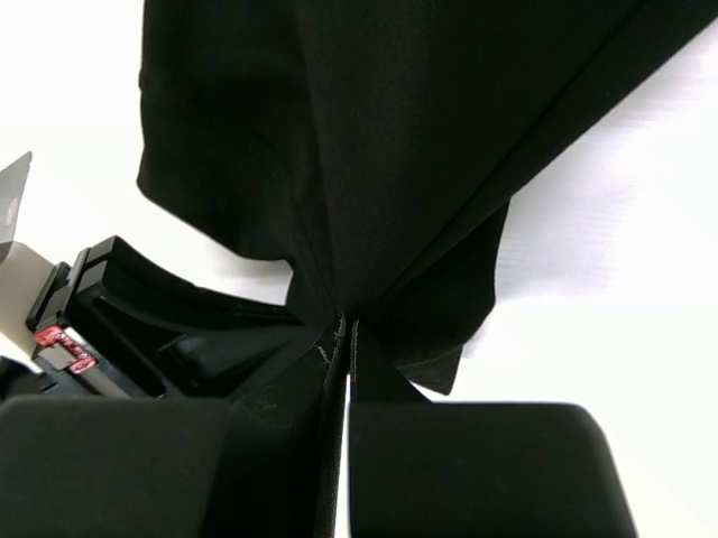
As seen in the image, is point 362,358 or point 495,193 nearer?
point 362,358

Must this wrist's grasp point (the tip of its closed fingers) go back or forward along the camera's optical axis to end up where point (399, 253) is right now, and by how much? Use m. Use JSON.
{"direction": "forward", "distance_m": 0.030}

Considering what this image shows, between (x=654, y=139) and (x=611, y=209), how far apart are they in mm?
32

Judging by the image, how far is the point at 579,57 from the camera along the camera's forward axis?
0.544ft

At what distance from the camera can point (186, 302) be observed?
0.638 ft

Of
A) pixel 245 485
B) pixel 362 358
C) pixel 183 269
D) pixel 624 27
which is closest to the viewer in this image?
pixel 245 485

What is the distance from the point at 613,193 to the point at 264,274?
196mm

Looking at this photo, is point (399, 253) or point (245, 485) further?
point (399, 253)

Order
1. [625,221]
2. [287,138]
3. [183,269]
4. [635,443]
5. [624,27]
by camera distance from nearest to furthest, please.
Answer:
[624,27]
[625,221]
[287,138]
[635,443]
[183,269]

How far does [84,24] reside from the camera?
0.771ft

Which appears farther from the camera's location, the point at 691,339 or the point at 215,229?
the point at 215,229

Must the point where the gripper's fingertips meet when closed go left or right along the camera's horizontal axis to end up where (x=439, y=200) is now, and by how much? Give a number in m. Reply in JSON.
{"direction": "right", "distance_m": 0.035}

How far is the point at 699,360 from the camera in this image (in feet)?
0.710

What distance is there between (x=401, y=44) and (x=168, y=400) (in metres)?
0.165

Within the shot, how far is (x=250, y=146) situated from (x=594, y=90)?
0.162 meters

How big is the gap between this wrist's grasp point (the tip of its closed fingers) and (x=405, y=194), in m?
0.060

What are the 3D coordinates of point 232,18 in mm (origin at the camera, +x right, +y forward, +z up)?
(-61, 201, 111)

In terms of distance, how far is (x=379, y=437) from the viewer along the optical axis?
0.110 ft

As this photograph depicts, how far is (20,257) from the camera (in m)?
0.168

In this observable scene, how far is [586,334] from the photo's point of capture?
0.229 meters

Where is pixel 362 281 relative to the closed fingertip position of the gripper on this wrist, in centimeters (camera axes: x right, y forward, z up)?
(0.4, 2.6, 1.2)

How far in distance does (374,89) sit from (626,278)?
0.478 ft

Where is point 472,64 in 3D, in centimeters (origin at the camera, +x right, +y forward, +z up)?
(4.0, 16.9, 7.6)

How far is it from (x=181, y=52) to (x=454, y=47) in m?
0.133

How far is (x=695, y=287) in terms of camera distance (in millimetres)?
201

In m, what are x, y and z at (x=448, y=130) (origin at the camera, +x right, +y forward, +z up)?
(0.032, 0.177, 0.053)

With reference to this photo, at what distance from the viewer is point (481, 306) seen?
0.225 m
